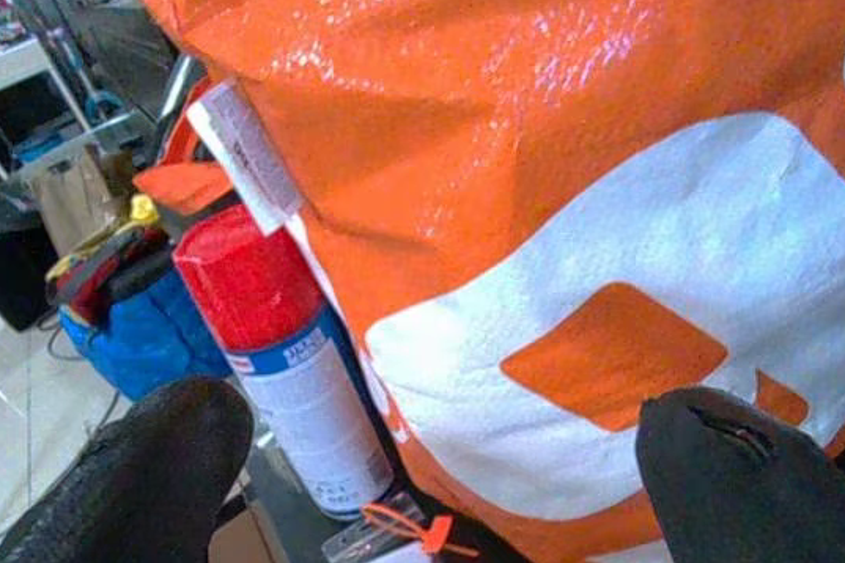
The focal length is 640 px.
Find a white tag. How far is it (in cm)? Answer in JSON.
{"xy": [224, 120], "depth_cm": 18.0}
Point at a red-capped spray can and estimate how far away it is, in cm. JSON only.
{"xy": [266, 312], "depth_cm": 26.7}
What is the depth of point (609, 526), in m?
0.26
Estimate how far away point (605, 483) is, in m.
0.24
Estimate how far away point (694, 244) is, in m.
0.19
